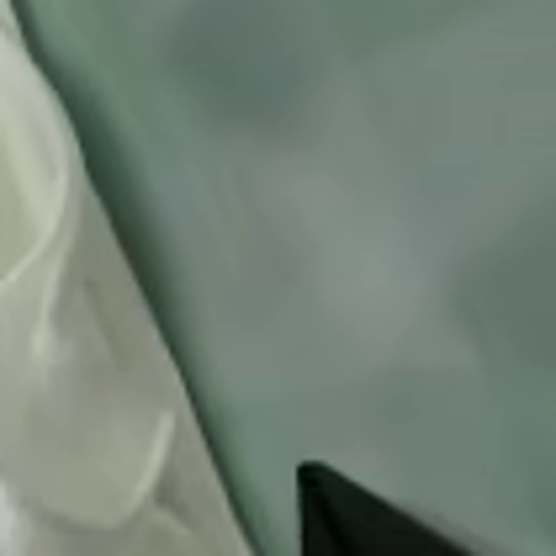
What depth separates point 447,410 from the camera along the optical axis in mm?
170

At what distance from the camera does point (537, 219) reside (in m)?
0.149

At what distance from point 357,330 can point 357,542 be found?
0.098 ft

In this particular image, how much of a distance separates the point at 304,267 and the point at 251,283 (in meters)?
0.013

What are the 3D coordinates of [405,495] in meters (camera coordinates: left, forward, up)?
(-0.019, 0.183, -0.032)

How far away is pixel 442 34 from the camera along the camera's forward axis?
0.148 meters

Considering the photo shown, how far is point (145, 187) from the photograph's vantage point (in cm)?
19.8

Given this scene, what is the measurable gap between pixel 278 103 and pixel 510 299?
0.139ft

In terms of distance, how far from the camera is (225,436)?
209mm

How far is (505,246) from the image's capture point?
0.153m

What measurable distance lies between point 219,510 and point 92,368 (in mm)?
35

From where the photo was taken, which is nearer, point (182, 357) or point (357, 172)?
point (357, 172)

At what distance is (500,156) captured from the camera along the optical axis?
149mm

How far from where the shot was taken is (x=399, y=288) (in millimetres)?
168

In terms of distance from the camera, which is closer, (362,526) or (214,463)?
(362,526)

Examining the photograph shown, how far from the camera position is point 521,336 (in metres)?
0.156

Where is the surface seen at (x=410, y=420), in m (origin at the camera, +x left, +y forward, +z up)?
(-0.019, 0.175, -0.020)

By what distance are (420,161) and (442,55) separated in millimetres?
15

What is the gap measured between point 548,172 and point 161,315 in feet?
0.274

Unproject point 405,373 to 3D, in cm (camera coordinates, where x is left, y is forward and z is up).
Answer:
(-1.8, 17.3, -1.3)

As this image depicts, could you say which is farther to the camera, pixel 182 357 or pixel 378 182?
pixel 182 357
